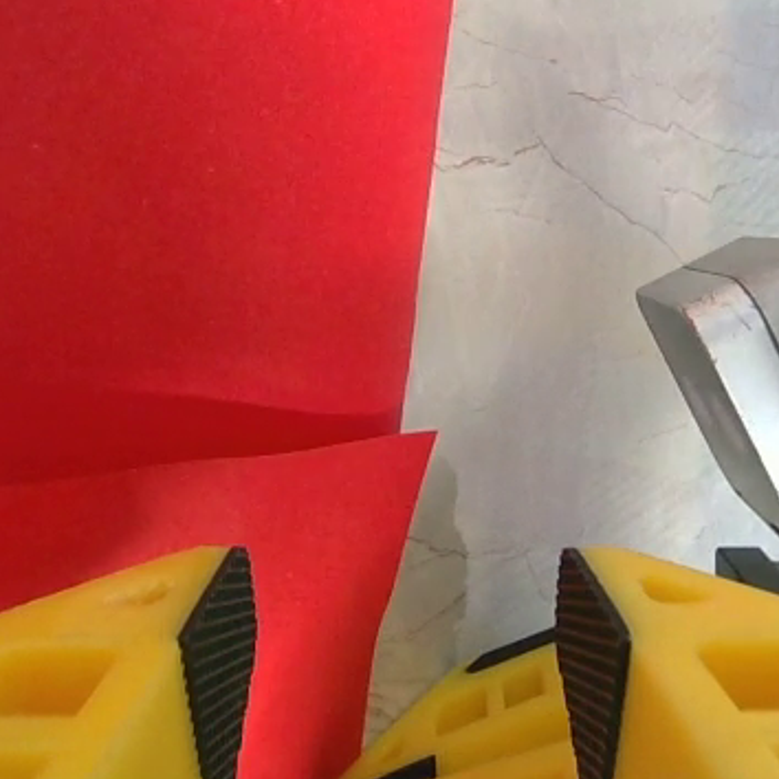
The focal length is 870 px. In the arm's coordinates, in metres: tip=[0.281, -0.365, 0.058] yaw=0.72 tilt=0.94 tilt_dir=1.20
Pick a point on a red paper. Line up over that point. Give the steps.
Red paper: at (89, 62)
Where the gripper would land: (181, 512)
Error right in the picture ≈ -0.012 m
Error up in the picture ≈ 0.059 m
Picture right, in the arm's axes = (cos(yaw), sin(yaw)) = (cos(0.72), sin(0.72)) = (0.752, 0.659)
Picture up, in the arm's axes = (-sin(yaw), cos(yaw)) = (-0.659, 0.752)
Move = error right × picture right + error up × picture up = -0.012 × (0.752, 0.659) + 0.059 × (-0.659, 0.752) = (-0.048, 0.036) m
Goal = tip + move = (0.281, -0.365) + (-0.048, 0.036) = (0.233, -0.329) m
Distance to move = √((-0.048)² + 0.036²) = 0.060 m
Lined up already (within 0.02 m)? 0.060 ≥ 0.02, so no
